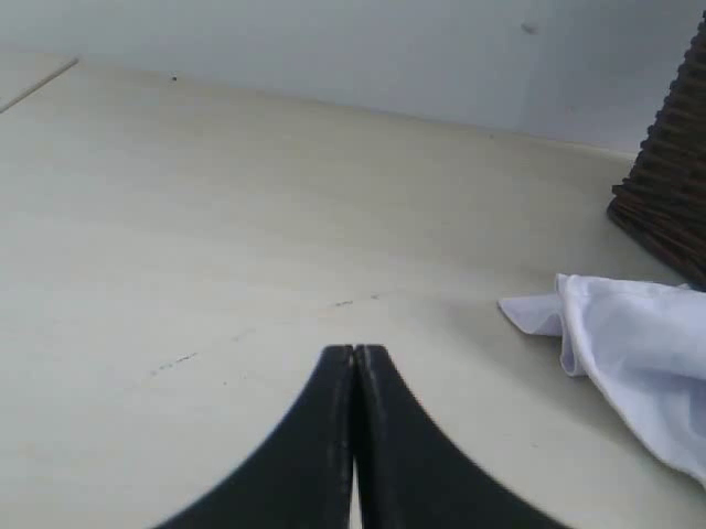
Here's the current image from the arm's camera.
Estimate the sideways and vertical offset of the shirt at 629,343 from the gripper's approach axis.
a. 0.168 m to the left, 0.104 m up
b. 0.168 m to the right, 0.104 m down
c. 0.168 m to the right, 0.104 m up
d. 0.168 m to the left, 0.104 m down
b. 0.168 m to the right, 0.104 m down
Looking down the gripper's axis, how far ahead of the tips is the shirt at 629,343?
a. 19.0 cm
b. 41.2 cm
a. 19.0 cm
